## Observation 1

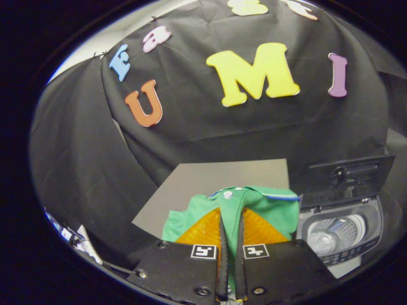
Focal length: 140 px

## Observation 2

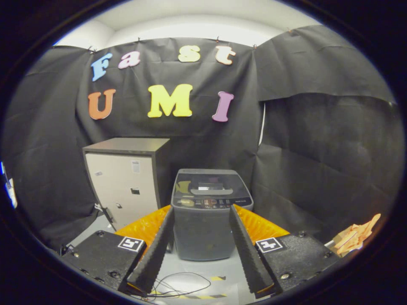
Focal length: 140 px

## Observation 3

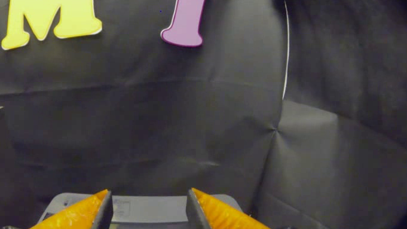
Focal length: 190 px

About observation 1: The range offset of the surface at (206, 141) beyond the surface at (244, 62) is 33 cm.
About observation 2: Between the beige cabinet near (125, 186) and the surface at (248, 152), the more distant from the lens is the surface at (248, 152).
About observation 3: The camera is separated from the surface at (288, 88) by 52 cm.
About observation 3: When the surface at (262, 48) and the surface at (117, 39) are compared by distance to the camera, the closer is the surface at (117, 39).
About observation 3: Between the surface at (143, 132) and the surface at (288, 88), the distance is 43 cm.
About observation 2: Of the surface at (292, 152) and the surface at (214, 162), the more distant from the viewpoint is the surface at (214, 162).
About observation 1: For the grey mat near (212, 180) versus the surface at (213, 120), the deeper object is the surface at (213, 120).
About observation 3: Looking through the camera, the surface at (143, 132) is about 45 cm away.
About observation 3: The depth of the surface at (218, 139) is 53 cm.
